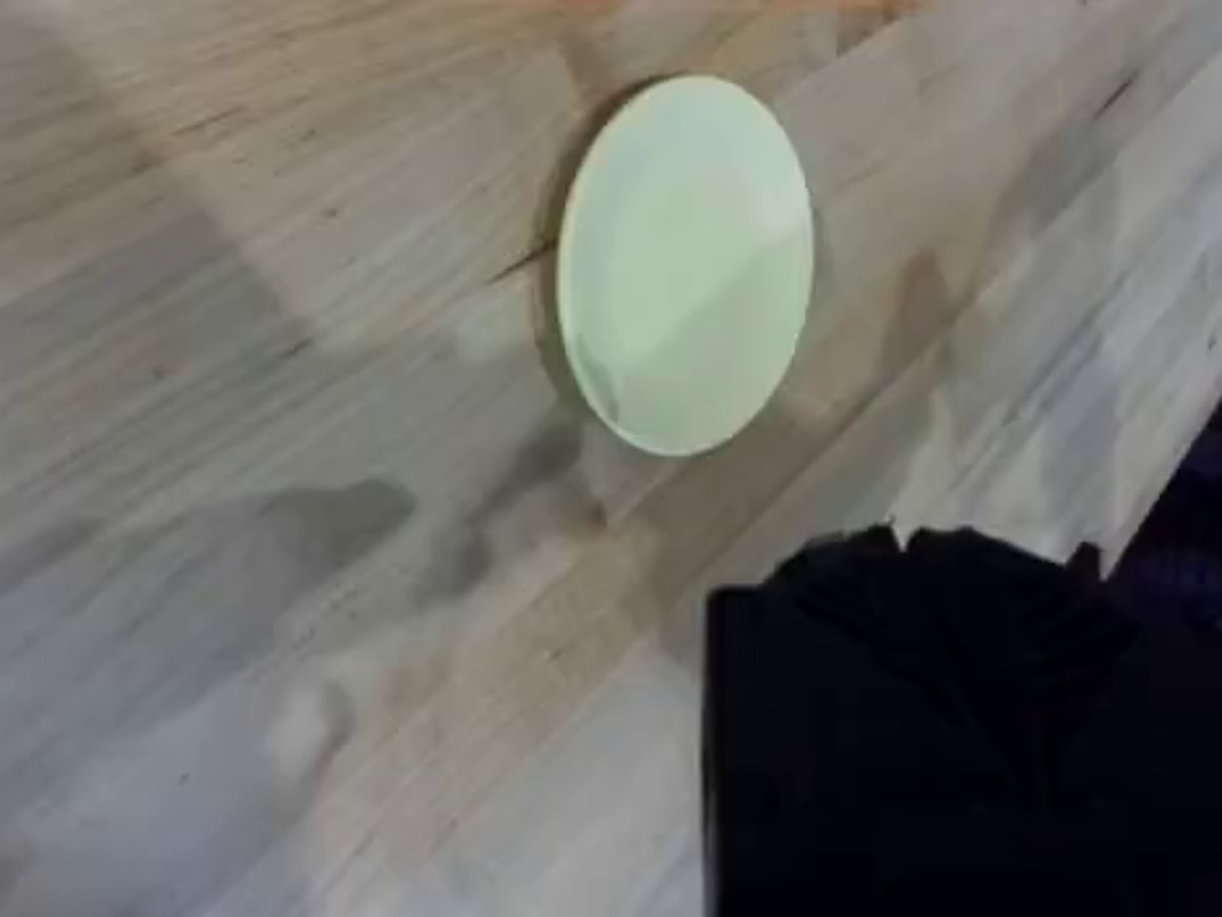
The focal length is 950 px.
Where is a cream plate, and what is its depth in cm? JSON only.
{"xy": [686, 261], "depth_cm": 29.8}
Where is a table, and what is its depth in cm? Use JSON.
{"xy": [173, 524], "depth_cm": 20.4}
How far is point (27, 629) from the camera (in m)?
0.188
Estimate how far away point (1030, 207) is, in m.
0.471
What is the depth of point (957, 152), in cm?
40.9
